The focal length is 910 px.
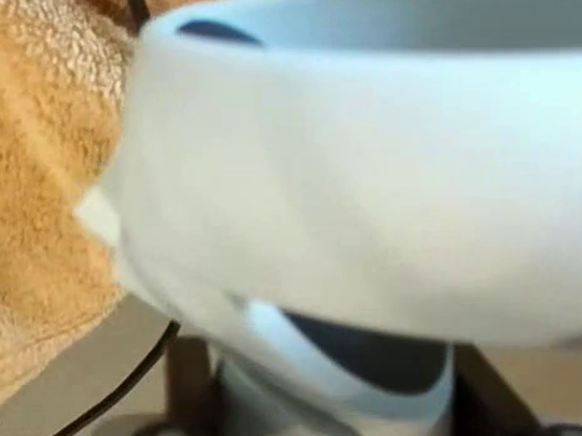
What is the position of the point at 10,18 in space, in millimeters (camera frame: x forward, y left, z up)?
(283, 88, 63)

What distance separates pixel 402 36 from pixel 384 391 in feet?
0.219

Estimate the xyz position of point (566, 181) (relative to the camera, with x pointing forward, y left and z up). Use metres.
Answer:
(0.098, -0.027, 0.003)

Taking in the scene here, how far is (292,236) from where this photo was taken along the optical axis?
0.359 feet

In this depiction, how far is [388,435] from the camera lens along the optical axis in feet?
0.455

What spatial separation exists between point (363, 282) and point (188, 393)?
0.044 m

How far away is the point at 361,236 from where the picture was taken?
0.346ft

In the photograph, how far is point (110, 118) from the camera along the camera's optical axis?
311 mm

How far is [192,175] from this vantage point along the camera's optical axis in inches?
4.53

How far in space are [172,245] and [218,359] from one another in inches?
1.21

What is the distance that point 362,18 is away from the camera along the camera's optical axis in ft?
0.556

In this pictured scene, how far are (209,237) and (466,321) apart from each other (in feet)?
0.108

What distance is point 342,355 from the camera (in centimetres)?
13.2

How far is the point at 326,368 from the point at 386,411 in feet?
0.044

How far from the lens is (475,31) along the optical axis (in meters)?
0.171

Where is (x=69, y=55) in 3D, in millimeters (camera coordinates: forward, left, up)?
(294, 72, 53)

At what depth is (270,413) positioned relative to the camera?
136 mm
